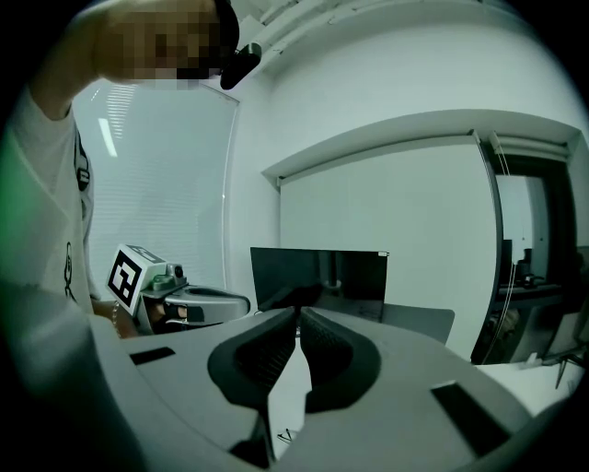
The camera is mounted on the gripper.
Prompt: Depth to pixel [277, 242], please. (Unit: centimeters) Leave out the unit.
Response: 114.7

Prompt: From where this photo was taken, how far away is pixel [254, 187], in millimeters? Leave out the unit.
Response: 1000

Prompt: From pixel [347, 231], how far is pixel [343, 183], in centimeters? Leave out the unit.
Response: 28.2

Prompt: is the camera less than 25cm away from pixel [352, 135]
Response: no

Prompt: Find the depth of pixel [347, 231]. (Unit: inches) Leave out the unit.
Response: 29.8

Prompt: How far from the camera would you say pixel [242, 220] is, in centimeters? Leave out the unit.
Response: 93.8

